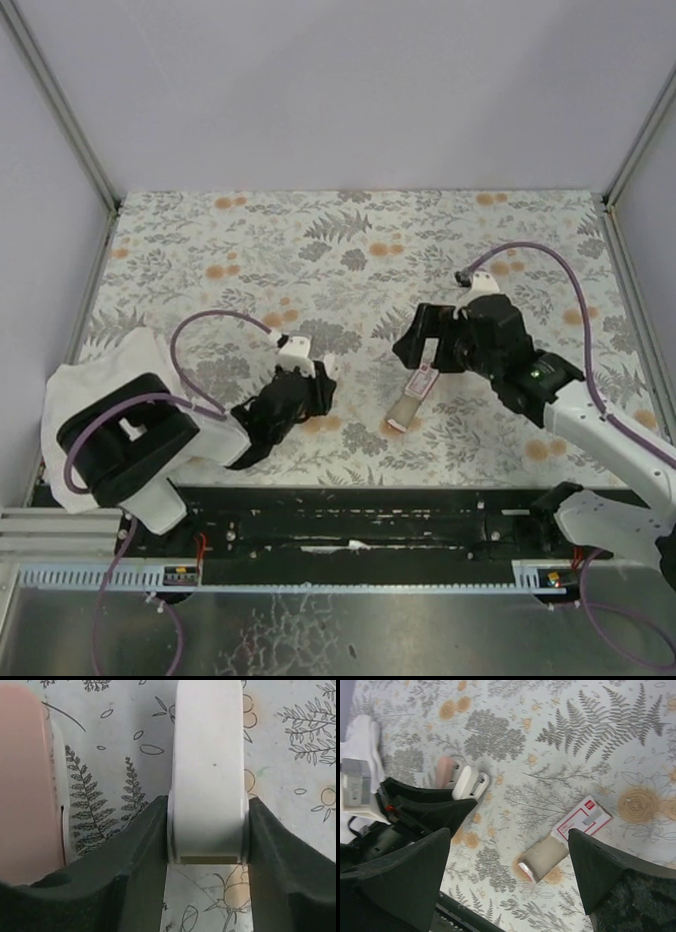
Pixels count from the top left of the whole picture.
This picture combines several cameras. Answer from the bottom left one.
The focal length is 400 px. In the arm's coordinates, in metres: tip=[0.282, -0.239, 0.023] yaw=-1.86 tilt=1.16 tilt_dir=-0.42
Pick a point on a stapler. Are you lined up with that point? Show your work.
Stapler: pixel (210, 732)
Going straight down, the gripper lands at: (206, 807)
Error right in the image ~ -0.008 m
Error up in the image ~ 0.019 m
Image right, in the arm's axes = (cos(yaw), sin(yaw)) = (cos(-1.86), sin(-1.86)) = (-0.285, -0.958)
Image up, in the arm's axes = (-sin(yaw), cos(yaw)) = (0.958, -0.285)
Move = error right * image right + error up * image up = -0.008 * (-0.285, -0.958) + 0.019 * (0.958, -0.285) = (0.020, 0.002) m
New position = tip + move = (0.282, -0.239) + (0.020, 0.002) = (0.302, -0.237) m
Length of the move = sqrt(0.020**2 + 0.002**2) = 0.02010 m
Lined up (within 0.02 m)? 0.02010 >= 0.02, so no
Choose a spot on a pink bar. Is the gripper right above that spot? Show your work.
Pink bar: pixel (13, 774)
Going straight down, the gripper lands at: (206, 807)
Error right in the image ~ -0.064 m
Error up in the image ~ 0.004 m
Image right, in the arm's axes = (cos(yaw), sin(yaw)) = (cos(-1.86), sin(-1.86)) = (-0.285, -0.958)
Image up, in the arm's axes = (-sin(yaw), cos(yaw)) = (0.958, -0.285)
Move = error right * image right + error up * image up = -0.064 * (-0.285, -0.958) + 0.004 * (0.958, -0.285) = (0.022, 0.060) m
New position = tip + move = (0.282, -0.239) + (0.022, 0.060) = (0.304, -0.179) m
Length of the move = sqrt(0.022**2 + 0.060**2) = 0.064 m
Lined up (within 0.02 m)? 0.064 >= 0.02, so no
